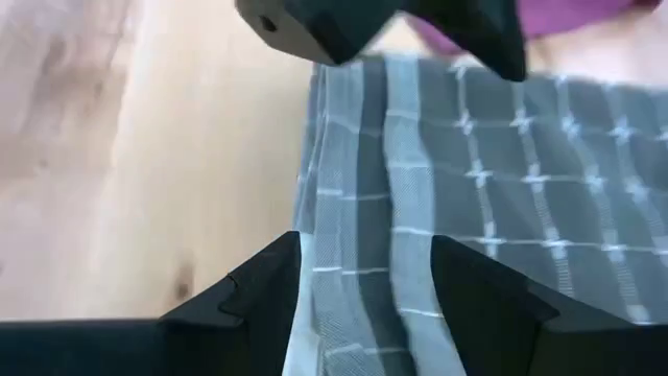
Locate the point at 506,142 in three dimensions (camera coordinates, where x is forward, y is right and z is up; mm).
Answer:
(178, 91, 25)

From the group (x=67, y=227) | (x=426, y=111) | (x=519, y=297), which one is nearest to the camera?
(x=519, y=297)

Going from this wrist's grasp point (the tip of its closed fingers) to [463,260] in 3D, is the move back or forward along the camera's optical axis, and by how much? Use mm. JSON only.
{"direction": "back", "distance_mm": 24}

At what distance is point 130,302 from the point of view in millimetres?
133

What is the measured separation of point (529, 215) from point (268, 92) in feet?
0.489

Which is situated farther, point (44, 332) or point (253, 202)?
point (253, 202)

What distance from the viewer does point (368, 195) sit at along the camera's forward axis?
0.156m

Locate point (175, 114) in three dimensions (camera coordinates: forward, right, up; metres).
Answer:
(0.173, -0.083, 0.039)

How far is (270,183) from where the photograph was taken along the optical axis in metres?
0.163

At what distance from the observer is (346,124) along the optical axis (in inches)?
6.59

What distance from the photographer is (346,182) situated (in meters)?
0.156

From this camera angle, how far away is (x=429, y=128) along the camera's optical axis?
0.575ft

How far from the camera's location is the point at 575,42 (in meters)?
0.242

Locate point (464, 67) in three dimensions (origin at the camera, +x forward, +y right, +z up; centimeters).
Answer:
(19.5, 7.5, 7.1)

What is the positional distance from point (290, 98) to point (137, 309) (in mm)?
124

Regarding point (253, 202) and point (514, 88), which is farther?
point (514, 88)

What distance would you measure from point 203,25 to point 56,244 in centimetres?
14.3

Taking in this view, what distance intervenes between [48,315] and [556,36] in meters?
0.335

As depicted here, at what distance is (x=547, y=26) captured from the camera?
244 millimetres

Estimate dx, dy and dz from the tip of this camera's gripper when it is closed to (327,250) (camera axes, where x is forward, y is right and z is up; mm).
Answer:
(33, -14, -7)

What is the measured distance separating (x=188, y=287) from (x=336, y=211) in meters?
0.070

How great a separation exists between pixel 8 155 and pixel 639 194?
311mm

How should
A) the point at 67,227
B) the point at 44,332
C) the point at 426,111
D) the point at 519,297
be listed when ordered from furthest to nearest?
the point at 426,111 > the point at 67,227 > the point at 519,297 > the point at 44,332

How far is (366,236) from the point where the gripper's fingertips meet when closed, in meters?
0.038

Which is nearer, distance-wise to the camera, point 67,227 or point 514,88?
point 67,227

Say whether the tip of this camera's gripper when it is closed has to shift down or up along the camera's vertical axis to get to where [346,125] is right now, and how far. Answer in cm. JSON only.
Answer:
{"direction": "up", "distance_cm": 5.0}

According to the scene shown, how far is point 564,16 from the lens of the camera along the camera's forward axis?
253mm
